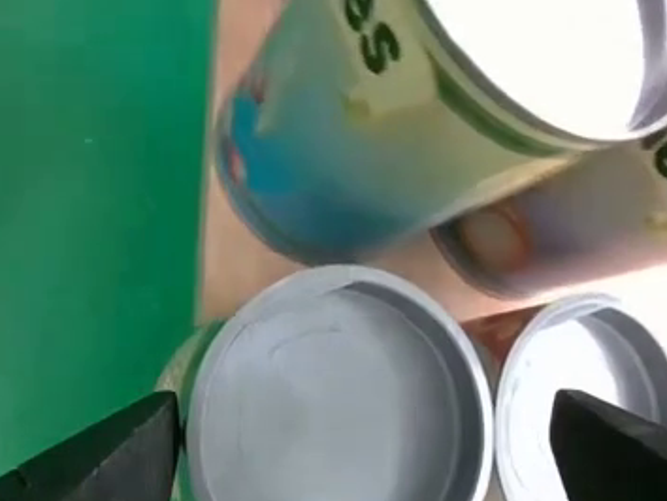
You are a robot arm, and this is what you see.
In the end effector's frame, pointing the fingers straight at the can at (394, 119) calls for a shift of 2mm right and 52mm up.
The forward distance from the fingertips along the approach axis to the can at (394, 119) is 7mm.
